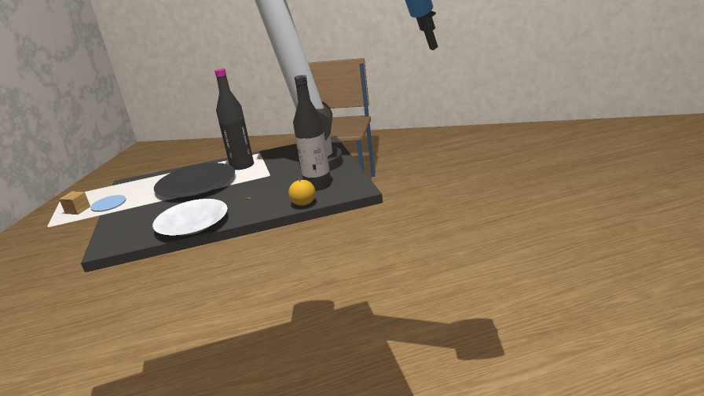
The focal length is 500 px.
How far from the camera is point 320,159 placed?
1.306m

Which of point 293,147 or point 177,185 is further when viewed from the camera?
point 293,147

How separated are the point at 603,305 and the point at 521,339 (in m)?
0.431

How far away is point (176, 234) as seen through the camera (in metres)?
1.164

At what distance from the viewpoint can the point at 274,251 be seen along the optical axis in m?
2.870

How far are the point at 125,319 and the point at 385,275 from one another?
4.317ft

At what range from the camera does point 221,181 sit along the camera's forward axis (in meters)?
1.441

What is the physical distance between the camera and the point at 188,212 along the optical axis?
1.298 m

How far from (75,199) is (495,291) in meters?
1.784

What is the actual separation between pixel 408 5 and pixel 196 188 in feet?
2.532

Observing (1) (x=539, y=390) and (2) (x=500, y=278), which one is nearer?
(1) (x=539, y=390)

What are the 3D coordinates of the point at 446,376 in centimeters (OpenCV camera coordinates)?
(36.6, 69.0, 191.9)

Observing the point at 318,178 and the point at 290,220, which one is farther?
the point at 318,178

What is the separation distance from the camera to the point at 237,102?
4.835 feet

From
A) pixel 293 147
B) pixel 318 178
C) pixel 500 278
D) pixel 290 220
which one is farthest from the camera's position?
pixel 500 278

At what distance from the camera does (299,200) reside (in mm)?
1241

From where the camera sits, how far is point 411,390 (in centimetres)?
187.8

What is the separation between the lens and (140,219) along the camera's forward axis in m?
1.309

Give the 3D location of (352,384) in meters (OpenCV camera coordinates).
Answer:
(0.002, 0.728, 1.938)

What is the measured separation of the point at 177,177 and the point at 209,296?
1205 millimetres

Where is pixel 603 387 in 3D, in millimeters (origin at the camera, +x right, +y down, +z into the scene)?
(906, 685, 1793)

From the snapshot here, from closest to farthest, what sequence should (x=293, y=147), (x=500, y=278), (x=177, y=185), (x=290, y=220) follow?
1. (x=290, y=220)
2. (x=177, y=185)
3. (x=293, y=147)
4. (x=500, y=278)

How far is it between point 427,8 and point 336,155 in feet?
1.552
